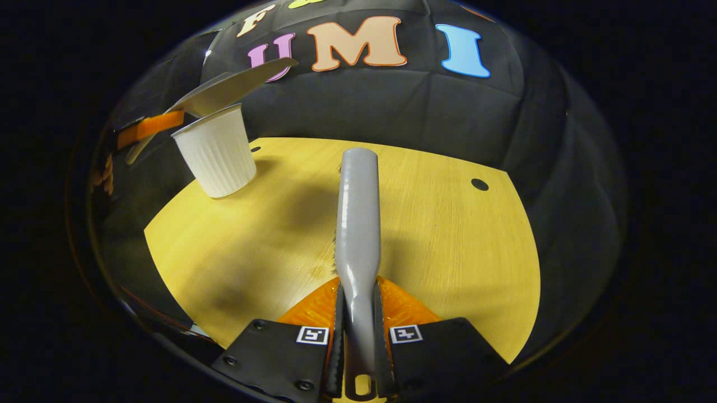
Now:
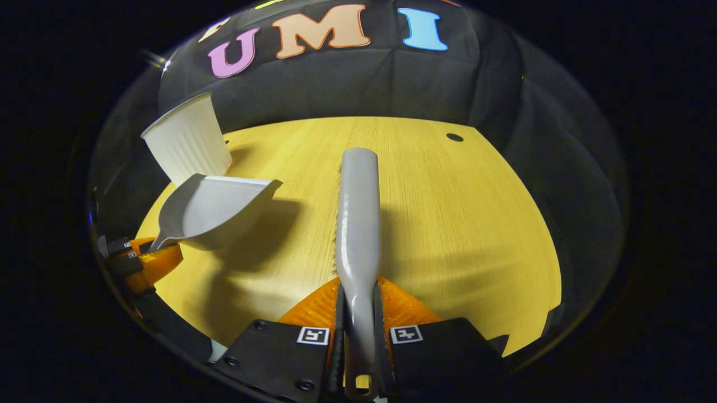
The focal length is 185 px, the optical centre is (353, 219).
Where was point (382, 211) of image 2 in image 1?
hidden
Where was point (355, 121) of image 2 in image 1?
[380, 150]
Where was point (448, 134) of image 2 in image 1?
[475, 176]
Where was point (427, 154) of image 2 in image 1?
[438, 204]
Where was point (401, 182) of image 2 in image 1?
[393, 235]
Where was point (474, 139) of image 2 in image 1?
[501, 184]
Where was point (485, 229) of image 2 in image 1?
[462, 303]
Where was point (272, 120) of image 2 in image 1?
[304, 133]
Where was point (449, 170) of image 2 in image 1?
[454, 227]
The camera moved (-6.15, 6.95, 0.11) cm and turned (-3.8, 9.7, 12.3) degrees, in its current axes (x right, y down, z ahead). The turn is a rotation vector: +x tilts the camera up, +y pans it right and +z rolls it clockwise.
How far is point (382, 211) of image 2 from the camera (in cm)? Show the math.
Match in image 1: hidden, so can't triangulate
Depth: about 25.6 cm
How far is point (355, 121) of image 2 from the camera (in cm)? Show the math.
Match in image 1: (380, 150)
Lens distortion: too large to triangulate
Depth: about 47.6 cm
